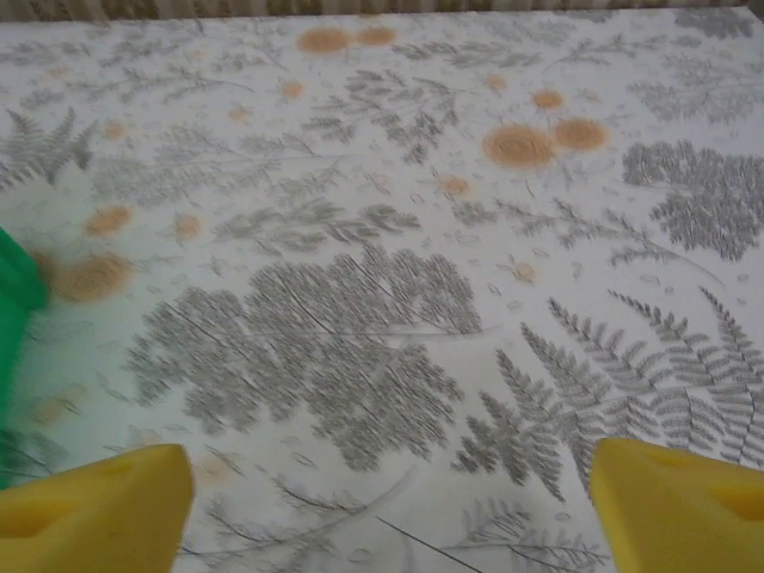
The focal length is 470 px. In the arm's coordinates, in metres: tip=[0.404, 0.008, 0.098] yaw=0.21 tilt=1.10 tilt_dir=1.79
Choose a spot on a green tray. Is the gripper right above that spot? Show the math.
Green tray: at (22, 289)
Going straight down, the gripper lands at: (396, 538)
Gap right in the picture ≈ -0.165 m
Gap up in the picture ≈ 0.099 m
Picture right, in the arm's axes = (cos(yaw), sin(yaw)) = (cos(0.21), sin(0.21)) = (0.978, 0.208)
Picture up, in the arm's axes = (-sin(yaw), cos(yaw)) = (-0.208, 0.978)
Move = gap right · picture right + gap up · picture up = -0.165 · (0.978, 0.208) + 0.099 · (-0.208, 0.978) = (-0.182, 0.063) m
New position = tip + move = (0.404, 0.008) + (-0.182, 0.063) = (0.222, 0.071) m
Length of the move = √((-0.182)² + 0.063²) = 0.193 m
Lined up (within 0.02 m)? 0.193 ≥ 0.02, so no
